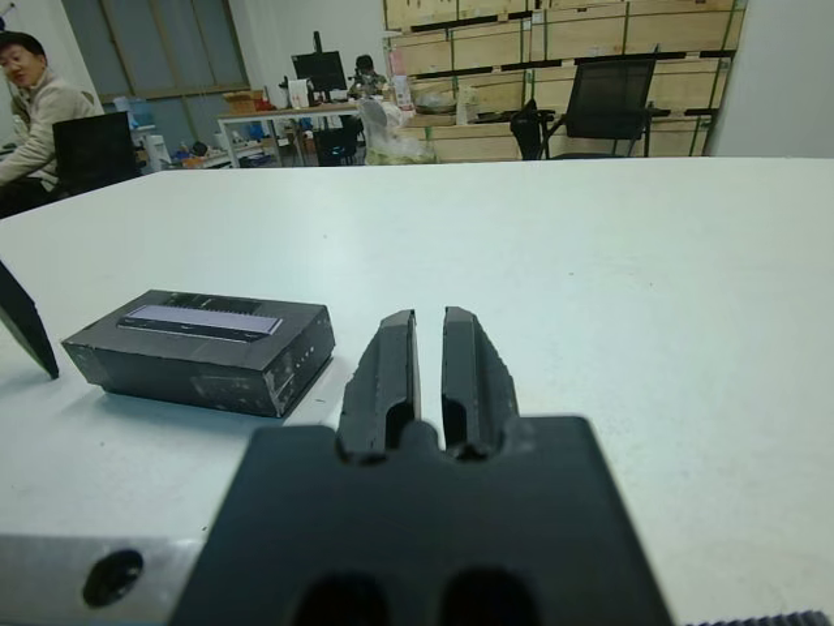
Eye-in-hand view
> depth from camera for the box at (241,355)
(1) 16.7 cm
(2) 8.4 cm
1
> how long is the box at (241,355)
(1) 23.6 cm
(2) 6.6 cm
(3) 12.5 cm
3
